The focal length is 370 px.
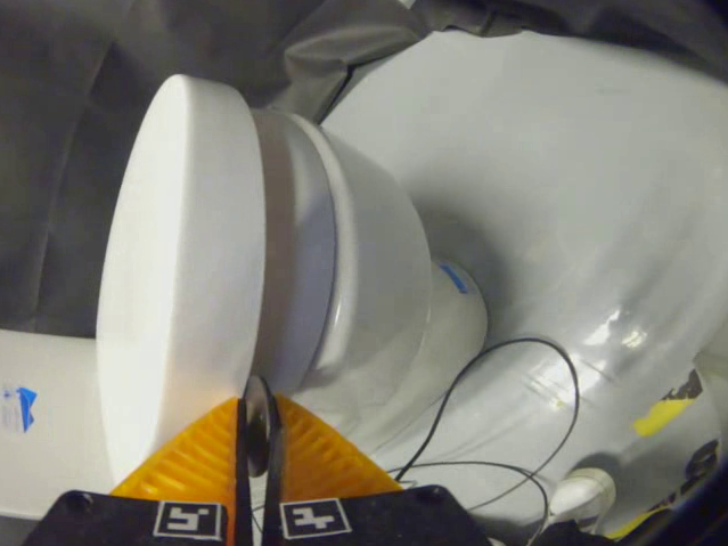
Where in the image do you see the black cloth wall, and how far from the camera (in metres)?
[21, 160], 0.535 metres

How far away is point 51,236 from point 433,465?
1057 millimetres

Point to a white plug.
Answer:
(579,492)

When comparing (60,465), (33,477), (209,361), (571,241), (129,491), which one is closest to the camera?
(129,491)

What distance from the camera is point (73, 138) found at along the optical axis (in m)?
0.612

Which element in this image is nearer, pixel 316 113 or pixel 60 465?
pixel 60 465

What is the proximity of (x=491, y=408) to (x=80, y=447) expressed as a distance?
553mm

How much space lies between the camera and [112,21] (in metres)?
0.481

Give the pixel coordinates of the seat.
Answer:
[300,251]

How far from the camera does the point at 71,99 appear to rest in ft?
1.798

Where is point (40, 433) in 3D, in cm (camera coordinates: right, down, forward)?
(-38.5, 25.5, 28.5)

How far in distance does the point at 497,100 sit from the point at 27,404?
92.5 cm

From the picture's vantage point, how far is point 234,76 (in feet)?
2.525

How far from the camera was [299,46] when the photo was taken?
76.4cm

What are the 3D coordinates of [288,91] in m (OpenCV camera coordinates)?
(-0.174, -0.564, 0.872)

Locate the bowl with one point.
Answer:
(385, 274)

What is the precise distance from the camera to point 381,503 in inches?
2.98

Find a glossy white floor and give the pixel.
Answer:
[602, 217]

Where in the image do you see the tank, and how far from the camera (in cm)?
(9, 422), 26.0 cm

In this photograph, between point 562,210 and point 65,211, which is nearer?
point 562,210

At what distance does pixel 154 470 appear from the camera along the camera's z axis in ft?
0.268

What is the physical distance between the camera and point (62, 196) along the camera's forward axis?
0.672 meters

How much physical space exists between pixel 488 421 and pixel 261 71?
99.2 centimetres
